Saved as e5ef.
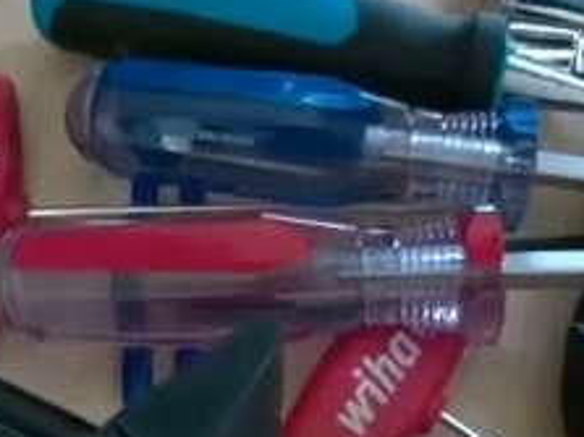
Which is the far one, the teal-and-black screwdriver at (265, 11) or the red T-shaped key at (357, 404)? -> The teal-and-black screwdriver.
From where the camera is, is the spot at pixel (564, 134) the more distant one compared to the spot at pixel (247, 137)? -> Yes.
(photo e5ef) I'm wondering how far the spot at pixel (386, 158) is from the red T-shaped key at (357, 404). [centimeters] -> Approx. 5.4 centimetres.
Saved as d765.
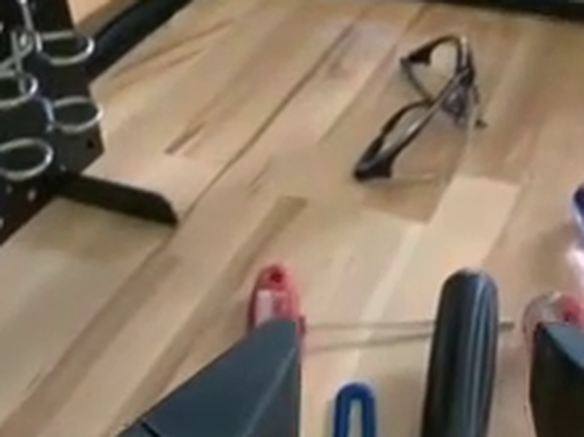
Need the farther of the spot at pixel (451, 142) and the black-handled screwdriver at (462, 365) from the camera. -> The spot at pixel (451, 142).
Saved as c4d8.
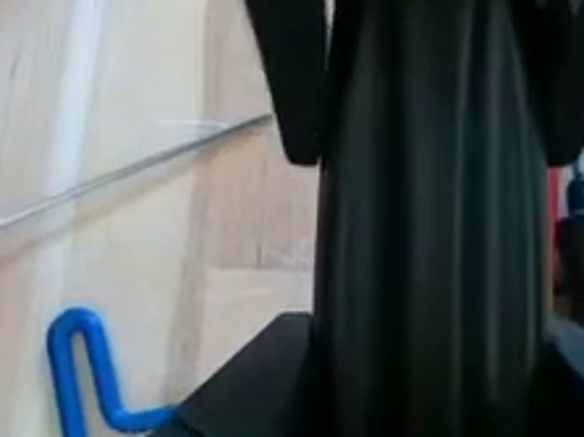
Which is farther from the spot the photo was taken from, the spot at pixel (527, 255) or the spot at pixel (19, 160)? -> The spot at pixel (19, 160).
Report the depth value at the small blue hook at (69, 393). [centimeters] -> Approx. 24.4 centimetres.
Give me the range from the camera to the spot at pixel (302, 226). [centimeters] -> Approx. 25.4 centimetres.
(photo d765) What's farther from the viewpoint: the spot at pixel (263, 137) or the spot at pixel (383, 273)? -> The spot at pixel (263, 137).
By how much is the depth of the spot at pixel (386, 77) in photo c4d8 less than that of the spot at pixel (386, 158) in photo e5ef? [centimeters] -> 9.0 centimetres.
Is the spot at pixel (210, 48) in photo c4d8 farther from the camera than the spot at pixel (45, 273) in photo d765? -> No.
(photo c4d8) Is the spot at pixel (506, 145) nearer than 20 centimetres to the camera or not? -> Yes.
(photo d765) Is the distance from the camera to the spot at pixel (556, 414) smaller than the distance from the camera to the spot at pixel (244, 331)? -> Yes.
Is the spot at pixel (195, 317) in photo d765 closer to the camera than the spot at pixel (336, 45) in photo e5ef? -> No.
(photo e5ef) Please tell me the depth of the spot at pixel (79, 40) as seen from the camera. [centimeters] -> Approx. 21.6 centimetres.
